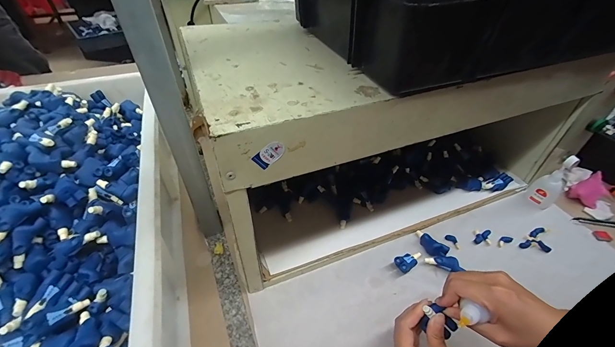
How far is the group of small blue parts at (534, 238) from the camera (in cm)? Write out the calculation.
Endpoints: (519, 247), (550, 247)
Actual span ~ 5.3 cm
Apparent span = 550 - 519 = 31 px
Focal length ~ 290 px
Distance = focal length * actual span / apparent span = 290 * 5.3 / 31 = 49.6 cm
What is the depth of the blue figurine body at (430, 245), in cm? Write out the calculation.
Endpoints: (416, 232), (448, 252)
Actual span ~ 6.3 cm
Apparent span = sqrt((448 - 416)**2 + (252 - 232)**2) = 38 px
Distance = focal length * actual span / apparent span = 290 * 6.3 / 38 = 48.1 cm
